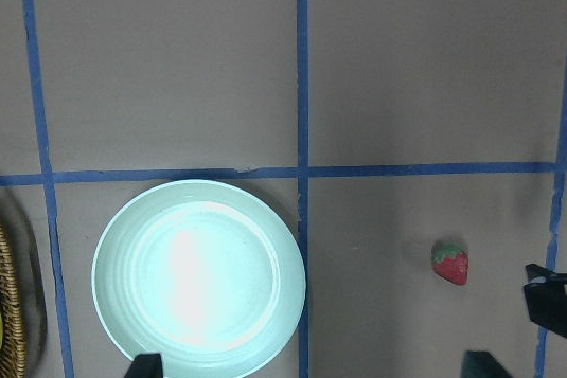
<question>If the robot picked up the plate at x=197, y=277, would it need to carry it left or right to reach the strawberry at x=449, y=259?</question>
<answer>Right.</answer>
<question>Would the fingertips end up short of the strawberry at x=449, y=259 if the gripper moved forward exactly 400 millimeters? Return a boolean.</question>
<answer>False</answer>
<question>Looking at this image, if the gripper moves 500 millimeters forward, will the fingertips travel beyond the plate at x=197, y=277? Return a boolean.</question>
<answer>True</answer>
